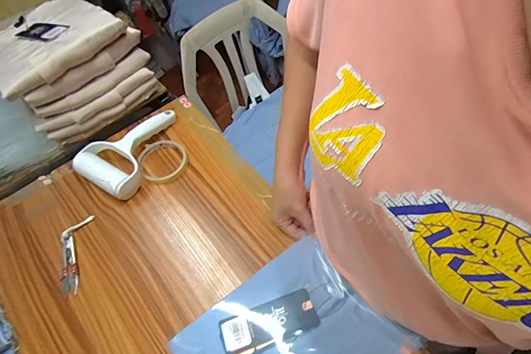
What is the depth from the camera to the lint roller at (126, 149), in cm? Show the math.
Edges: (172, 110), (118, 199)
Real size across the view: about 18.3 cm
Size in pixels = sqrt((172 - 118)^2 + (199 - 110)^2) = 104 px
Focal length: about 320 px
Depth = focal length * real size / size in pixels = 320 * 18.3 / 104 = 56.3 cm
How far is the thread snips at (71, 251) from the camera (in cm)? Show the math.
Edges: (87, 217), (68, 295)
Real size across the view: about 12.4 cm
Size in pixels = sqrt((87 - 68)^2 + (295 - 217)^2) = 80 px
Depth = focal length * real size / size in pixels = 320 * 12.4 / 80 = 49.6 cm
